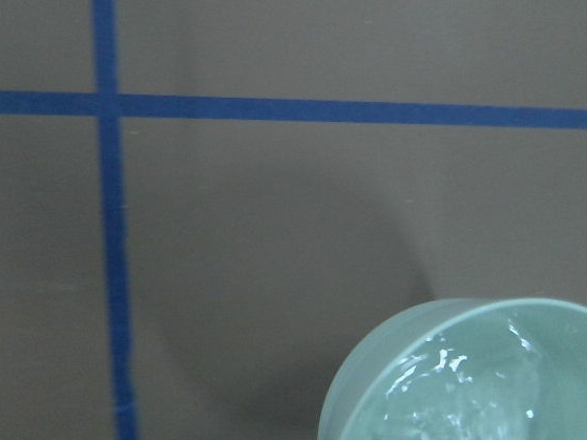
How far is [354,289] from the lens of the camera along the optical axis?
0.768 feet

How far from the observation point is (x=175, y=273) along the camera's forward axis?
227 mm

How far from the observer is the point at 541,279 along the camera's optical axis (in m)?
0.242

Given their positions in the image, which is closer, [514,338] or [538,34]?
[514,338]

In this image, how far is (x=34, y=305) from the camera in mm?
222

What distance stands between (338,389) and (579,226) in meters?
0.148

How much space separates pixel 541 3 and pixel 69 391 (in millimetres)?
290

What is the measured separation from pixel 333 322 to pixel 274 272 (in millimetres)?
37

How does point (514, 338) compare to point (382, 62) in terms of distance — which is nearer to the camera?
point (514, 338)

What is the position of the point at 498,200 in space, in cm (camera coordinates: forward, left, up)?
(23.8, -10.0, 1.0)

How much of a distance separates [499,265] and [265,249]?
11.5cm

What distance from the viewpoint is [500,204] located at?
9.38 inches

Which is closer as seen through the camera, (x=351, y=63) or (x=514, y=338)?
(x=514, y=338)

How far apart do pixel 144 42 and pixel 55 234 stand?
0.316 feet

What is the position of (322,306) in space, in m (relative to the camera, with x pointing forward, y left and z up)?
(0.233, -0.014, -0.041)

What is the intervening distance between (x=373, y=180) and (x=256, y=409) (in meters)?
0.123

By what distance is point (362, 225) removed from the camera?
0.764 ft

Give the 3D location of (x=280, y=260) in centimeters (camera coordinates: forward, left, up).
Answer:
(23.0, 0.6, -1.9)

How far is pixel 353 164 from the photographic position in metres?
0.231

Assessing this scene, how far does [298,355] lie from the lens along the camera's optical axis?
233 mm

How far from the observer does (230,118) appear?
226 mm
